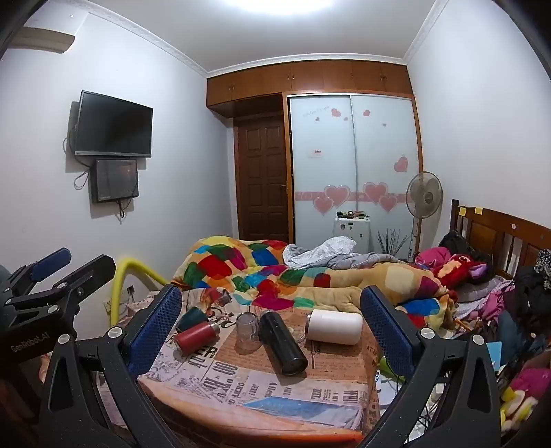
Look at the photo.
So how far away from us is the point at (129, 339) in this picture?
Depth: 69 millimetres.
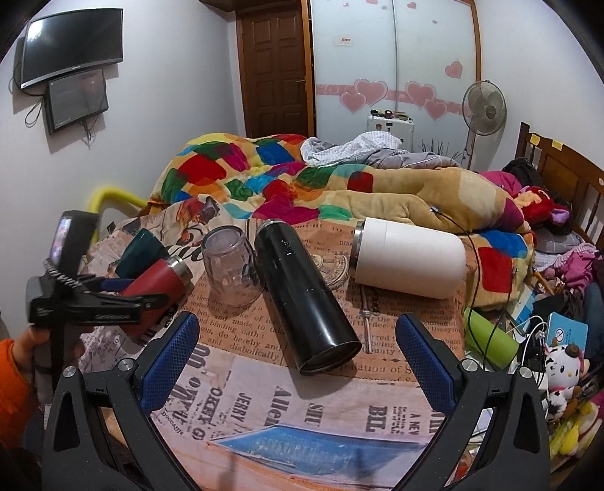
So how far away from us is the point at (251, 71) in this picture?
Depth: 2152 millimetres.
